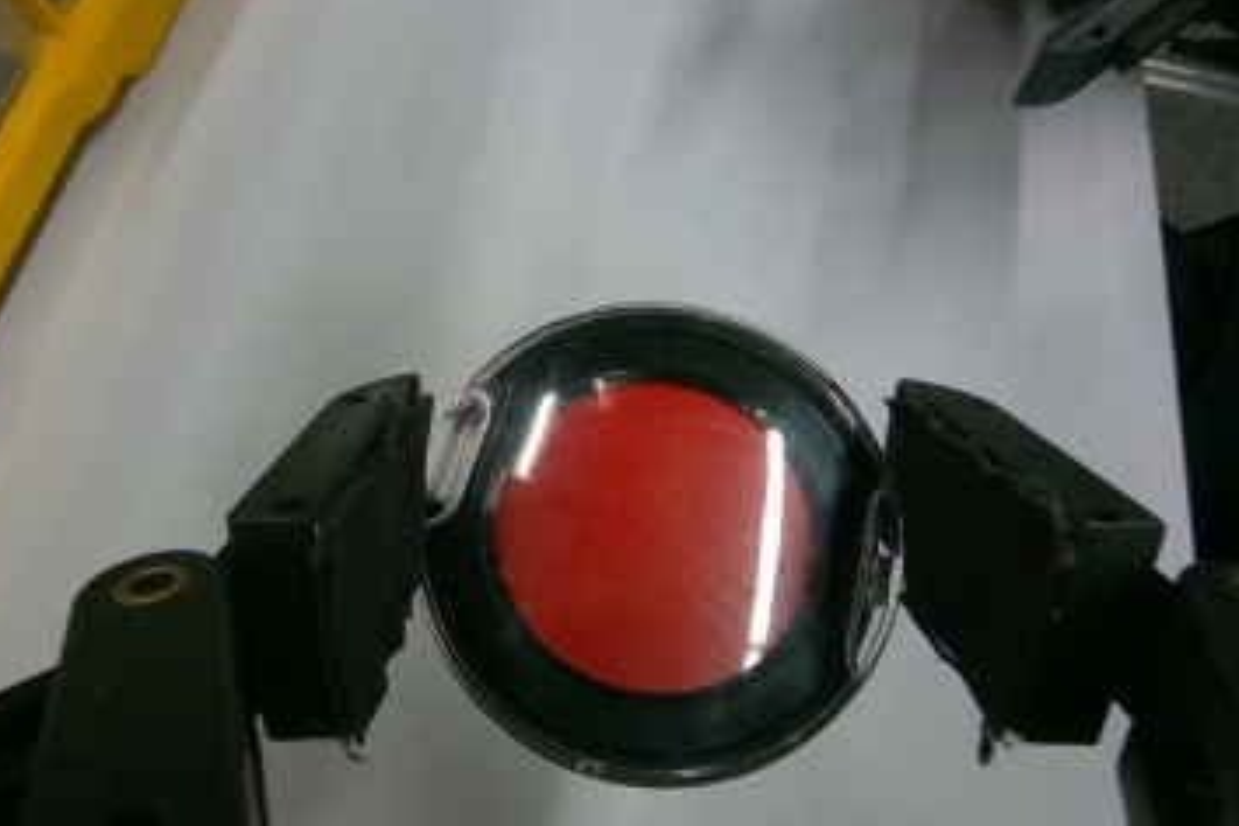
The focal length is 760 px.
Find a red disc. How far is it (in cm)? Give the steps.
Pixel: (652, 530)
Endpoints: (498, 537), (806, 537)
Size in the image = 806 - 498 = 308 px
Real size ≈ 3.4 cm
Depth = focal length × real size / size in the image = 760 × 3.4 / 308 = 8.4 cm
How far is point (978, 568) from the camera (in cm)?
7.4
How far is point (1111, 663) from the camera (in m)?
0.064
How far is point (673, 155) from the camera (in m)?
0.258
